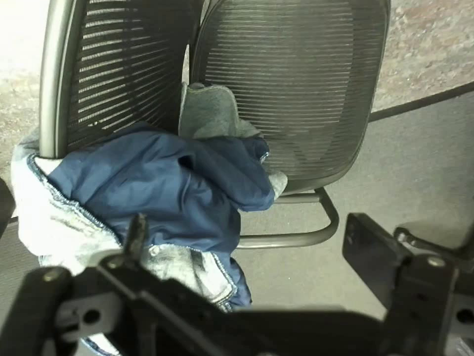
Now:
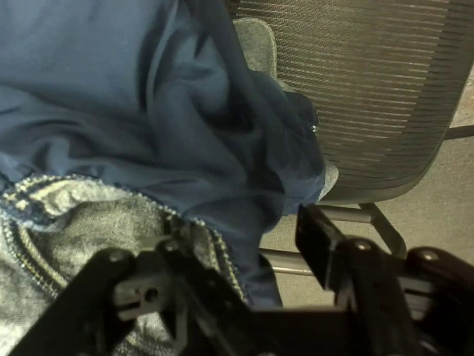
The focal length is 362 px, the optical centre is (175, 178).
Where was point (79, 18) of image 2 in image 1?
[158, 188]
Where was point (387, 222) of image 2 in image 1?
[329, 200]
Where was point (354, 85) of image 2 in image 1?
[295, 109]
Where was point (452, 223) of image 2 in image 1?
[398, 181]
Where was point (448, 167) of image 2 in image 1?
[388, 138]
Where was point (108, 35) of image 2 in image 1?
[168, 191]
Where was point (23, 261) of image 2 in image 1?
hidden
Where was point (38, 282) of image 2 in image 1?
hidden
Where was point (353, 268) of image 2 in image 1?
on the gripper
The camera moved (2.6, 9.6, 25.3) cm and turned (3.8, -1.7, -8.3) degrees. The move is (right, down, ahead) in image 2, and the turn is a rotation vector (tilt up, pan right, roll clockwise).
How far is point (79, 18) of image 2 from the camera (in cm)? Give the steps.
In image 1: (158, 188)
Lens distortion: small
Corrected for the turn = (158, 188) rotated by (-3.8, 1.7, 8.3) degrees = (166, 210)
Disparity in y = 210 − 18 = 192 px
Pixels from centre = 210 − 178 = 32 px
Depth = (focal length × move down − pixels from centre × move ahead) ÷ disparity = (362 × 9.6 − 32 × 25.3) ÷ 192 = (3475.2 − 809.6) ÷ 192 = 2665.6 ÷ 192 = 13.9 cm
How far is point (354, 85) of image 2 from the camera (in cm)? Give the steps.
In image 1: (295, 109)
Lens distortion: small
Corrected for the turn = (295, 109) rotated by (-3.8, 1.7, 8.3) degrees = (313, 152)
Disparity in y = 152 − 85 = 67 px
Pixels from centre = 152 − 178 = -26 px
Depth = (focal length × move down − pixels from centre × move ahead) ÷ disparity = (362 × 9.6 − (-26) × 25.3) ÷ 67 = (3475.2 − (-657.8)) ÷ 67 = 4133 ÷ 67 = 61.7 cm
